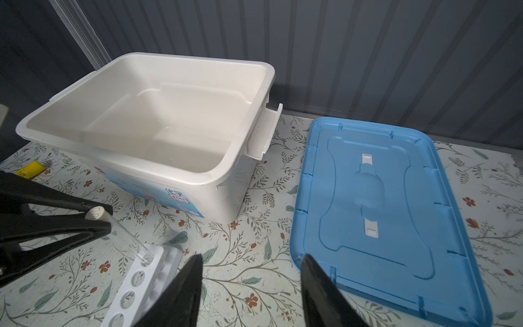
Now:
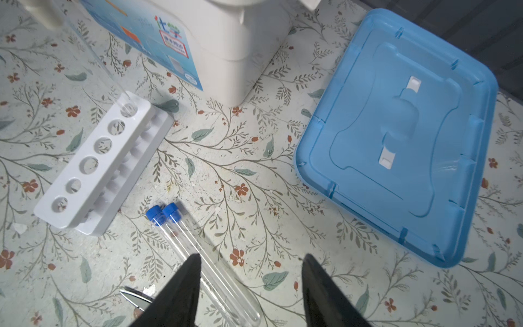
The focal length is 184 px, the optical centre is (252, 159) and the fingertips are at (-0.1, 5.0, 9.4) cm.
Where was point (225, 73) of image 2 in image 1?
[217, 207]
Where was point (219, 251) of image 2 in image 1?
out of view
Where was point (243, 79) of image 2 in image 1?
[231, 205]
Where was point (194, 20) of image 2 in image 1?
[189, 190]
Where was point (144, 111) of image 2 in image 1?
[158, 256]
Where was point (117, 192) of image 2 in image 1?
out of view
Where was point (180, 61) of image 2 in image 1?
[184, 205]
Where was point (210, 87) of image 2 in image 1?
[209, 213]
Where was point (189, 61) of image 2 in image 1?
[190, 205]
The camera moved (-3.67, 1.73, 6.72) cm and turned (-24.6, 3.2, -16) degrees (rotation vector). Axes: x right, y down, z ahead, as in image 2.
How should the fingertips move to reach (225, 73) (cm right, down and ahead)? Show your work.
Same point in image 1: (217, 207)
Lens distortion: small, but non-square pixels can throw off triangulation
Depth by eye ≈ 18.4 cm
Right of the camera ≈ -2.7 cm
Down from the camera ≈ -8.0 cm
From the fingertips = (right, down, depth) − fingertips = (-2.7, -8.0, 18.4) − (-0.1, 5.0, 9.4) = (-2.6, -13.0, 9.0) cm
Between the fingers? no
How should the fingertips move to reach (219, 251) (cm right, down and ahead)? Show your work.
Same point in image 1: out of view, so can't triangulate
Depth by eye ≈ 21.9 cm
Right of the camera ≈ -3.9 cm
Down from the camera ≈ 10.4 cm
From the fingertips = (right, down, depth) − fingertips = (-3.9, 10.4, 21.9) − (-0.1, 5.0, 9.4) = (-3.8, 5.4, 12.5) cm
Between the fingers? no
